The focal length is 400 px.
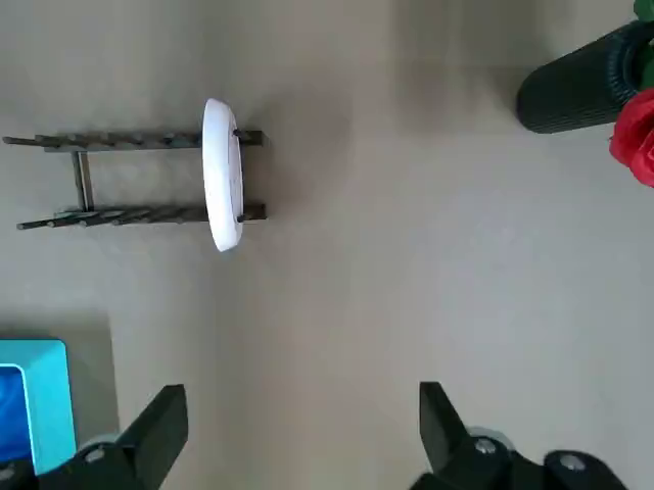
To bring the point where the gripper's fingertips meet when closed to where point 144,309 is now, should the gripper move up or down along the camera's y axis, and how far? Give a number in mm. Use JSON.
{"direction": "down", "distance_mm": 45}

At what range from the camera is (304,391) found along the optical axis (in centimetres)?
65.3

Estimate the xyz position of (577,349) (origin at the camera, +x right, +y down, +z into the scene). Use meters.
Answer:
(0.414, 0.171, 0.651)

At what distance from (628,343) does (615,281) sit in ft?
0.371

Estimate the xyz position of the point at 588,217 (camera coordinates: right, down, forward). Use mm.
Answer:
(404, -45, 610)

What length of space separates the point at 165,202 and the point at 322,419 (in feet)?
1.420

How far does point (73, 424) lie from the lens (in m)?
0.641

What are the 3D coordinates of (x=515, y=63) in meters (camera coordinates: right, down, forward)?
(0.270, -0.265, 0.567)

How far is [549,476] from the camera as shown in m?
0.090

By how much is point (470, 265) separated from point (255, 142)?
37.8cm

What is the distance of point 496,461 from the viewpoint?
0.291 feet

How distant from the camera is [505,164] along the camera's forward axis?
593 millimetres

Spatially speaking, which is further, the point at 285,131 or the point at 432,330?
the point at 432,330

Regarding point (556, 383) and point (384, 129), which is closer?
point (384, 129)

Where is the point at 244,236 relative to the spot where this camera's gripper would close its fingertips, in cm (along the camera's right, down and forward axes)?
(-11.9, -7.1, 44.9)

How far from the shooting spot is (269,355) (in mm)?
640

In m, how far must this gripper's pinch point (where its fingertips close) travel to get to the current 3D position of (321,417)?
0.557

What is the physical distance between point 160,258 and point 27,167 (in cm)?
23.2

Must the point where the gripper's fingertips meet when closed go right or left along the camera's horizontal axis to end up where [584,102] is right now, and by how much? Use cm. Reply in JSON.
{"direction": "right", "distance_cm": 29.5}

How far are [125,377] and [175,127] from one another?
1.338 feet

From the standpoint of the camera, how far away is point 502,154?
1.935ft

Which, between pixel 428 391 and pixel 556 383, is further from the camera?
pixel 556 383

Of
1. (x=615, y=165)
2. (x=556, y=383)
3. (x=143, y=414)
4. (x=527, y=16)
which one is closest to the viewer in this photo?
(x=143, y=414)

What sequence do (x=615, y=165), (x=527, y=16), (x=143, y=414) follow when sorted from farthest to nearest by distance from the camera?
(x=615, y=165)
(x=527, y=16)
(x=143, y=414)

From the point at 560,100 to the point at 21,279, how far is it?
0.800 meters

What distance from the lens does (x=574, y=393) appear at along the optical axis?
66.5cm

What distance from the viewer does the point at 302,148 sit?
1.911 ft
